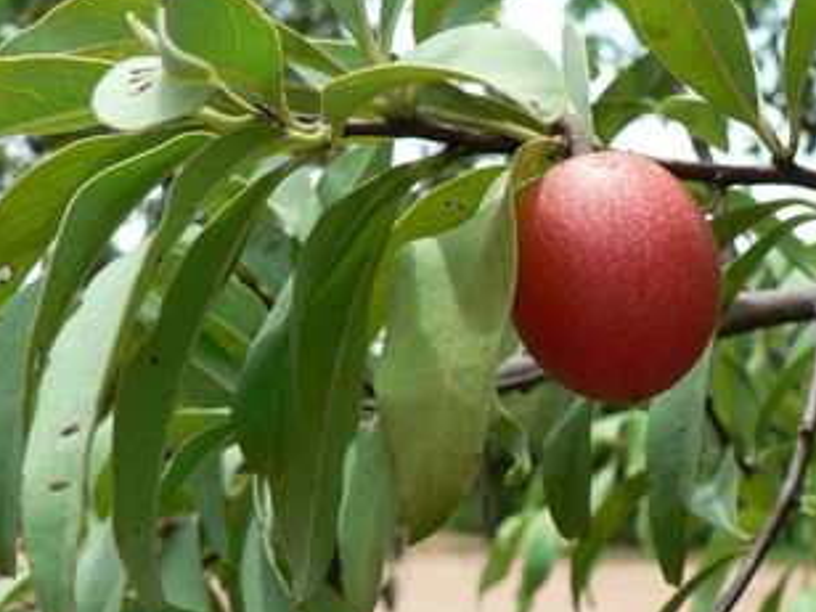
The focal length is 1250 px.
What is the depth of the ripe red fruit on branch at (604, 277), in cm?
16.6
